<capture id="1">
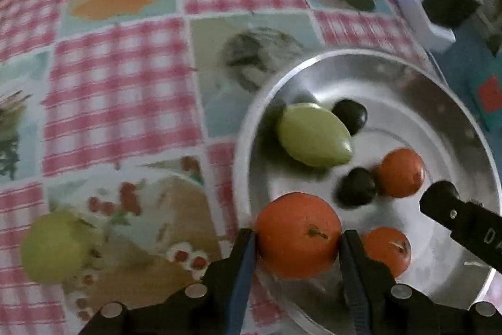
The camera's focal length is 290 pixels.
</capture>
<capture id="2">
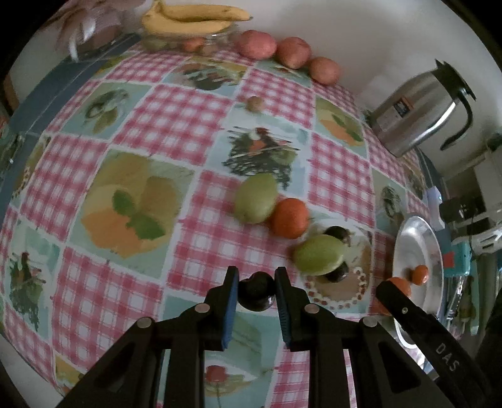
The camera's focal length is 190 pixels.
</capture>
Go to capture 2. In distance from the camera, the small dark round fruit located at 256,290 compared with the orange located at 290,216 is closer.
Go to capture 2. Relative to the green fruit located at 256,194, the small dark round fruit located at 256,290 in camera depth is closer.
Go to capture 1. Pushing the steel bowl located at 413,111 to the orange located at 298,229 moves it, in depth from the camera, closer
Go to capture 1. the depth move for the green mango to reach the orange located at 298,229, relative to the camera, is closer
